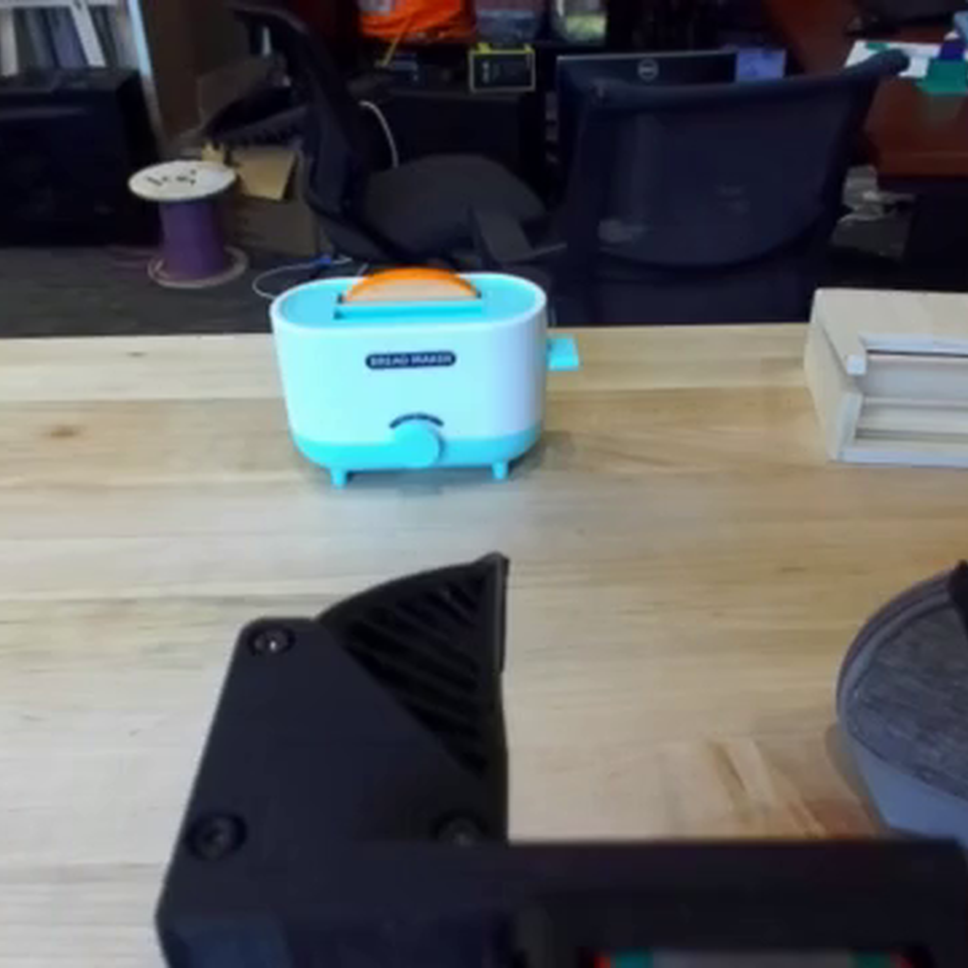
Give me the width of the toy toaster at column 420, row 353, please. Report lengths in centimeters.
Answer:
9.8 centimeters
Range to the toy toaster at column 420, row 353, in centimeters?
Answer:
46.1 centimeters
